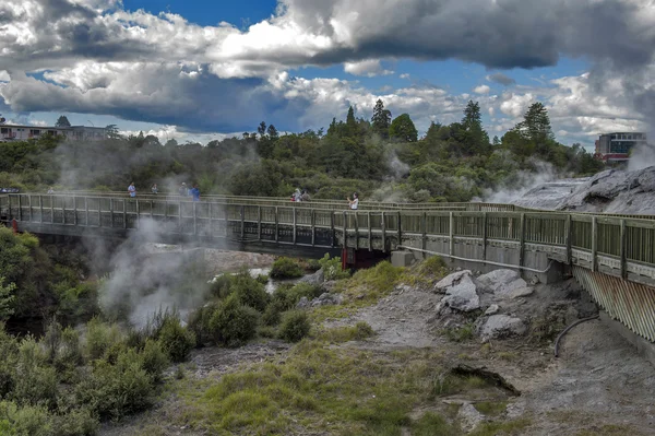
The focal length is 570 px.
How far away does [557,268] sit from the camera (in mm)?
14648

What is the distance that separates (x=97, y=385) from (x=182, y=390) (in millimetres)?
2062

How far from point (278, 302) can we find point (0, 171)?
203 feet

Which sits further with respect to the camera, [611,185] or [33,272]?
[33,272]

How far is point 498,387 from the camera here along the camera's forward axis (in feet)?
41.8

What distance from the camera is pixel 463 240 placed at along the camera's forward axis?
1889 centimetres

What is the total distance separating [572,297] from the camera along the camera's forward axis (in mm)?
15219

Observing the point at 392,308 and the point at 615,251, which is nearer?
the point at 615,251

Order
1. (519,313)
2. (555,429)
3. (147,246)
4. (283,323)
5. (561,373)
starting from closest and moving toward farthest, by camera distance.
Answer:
(555,429), (561,373), (519,313), (283,323), (147,246)

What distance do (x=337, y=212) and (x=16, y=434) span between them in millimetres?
15917

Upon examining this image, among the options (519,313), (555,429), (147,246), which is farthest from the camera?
(147,246)

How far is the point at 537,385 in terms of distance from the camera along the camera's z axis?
480 inches

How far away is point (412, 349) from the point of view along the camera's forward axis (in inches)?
614

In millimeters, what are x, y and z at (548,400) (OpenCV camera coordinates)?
(4397, 3626, 11336)

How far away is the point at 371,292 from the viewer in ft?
71.1

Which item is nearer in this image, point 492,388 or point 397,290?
point 492,388

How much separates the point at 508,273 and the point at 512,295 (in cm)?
141

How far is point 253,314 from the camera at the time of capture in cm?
1988

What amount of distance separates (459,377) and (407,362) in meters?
1.61

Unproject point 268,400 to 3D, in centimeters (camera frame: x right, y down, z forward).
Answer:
(-138, 422, 1319)

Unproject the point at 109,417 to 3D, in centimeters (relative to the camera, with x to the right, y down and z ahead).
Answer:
(-512, 470, 1341)

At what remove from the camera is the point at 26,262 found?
1313 inches

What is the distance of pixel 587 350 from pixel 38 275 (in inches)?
1251
